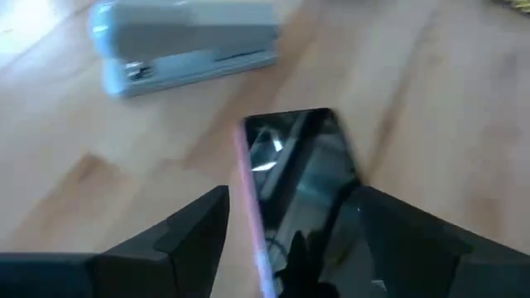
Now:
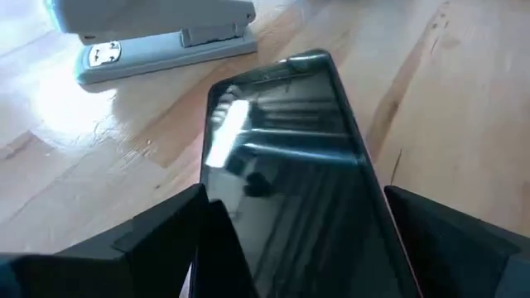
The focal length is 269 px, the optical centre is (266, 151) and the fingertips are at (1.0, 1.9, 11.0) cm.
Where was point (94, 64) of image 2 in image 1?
[130, 80]
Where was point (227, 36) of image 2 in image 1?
[251, 51]
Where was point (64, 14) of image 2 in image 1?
[116, 46]
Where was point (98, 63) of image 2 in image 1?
[134, 79]
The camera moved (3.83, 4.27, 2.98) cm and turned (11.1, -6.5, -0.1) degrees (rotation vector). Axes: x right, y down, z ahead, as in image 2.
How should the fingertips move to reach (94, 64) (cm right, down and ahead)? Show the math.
Same point in image 1: (130, 80)
Lens distortion: small
Without the rotation = (130, 80) rotated by (-11.1, 6.5, 0.1) degrees = (170, 136)
Parallax in x = 170 - 94 = 76 px
Pixels from centre = 170 - 266 = -96 px
Depth = (focal length · move right - pixels from centre · move ahead) / parallax = (269 · 3.83 - (-96) · 2.98) / 76 = (1030.27 - (-286.08)) / 76 = 1316.35 / 76 = 17.3 cm
Right of the camera ≈ -11.2 cm
Down from the camera ≈ -5.6 cm
Offset = (right, down, depth) - fingertips = (-11.2, -5.6, 17.3) - (1.0, 1.9, 11.0) = (-12.2, -7.5, 6.3) cm
Would closing now pinch that exact spot? no
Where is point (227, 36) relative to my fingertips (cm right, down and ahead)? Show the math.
Same point in image 1: (251, 51)
Lens distortion: small
Without the rotation = (251, 51) rotated by (-11.1, 6.5, 0.1) degrees = (282, 107)
Parallax in y = 107 - 36 = 71 px
Pixels from centre = 107 - 151 = -44 px
Depth = (focal length · move down - pixels from centre · move ahead) / parallax = (269 · 4.27 - (-44) · 2.98) / 71 = (1148.63 - (-131.12)) / 71 = 1279.75 / 71 = 18.0 cm
Right of the camera = (x - centre x) · depth / focal length = (227 - 266) · 18.0 / 269 = -2.6 cm
Down from the camera = (y - centre y) · depth / focal length = (36 - 151) · 18.0 / 269 = -7.7 cm
Offset = (right, down, depth) - fingertips = (-2.6, -7.7, 18.0) - (1.0, 1.9, 11.0) = (-3.6, -9.6, 7.0) cm
Would closing now pinch that exact spot? no
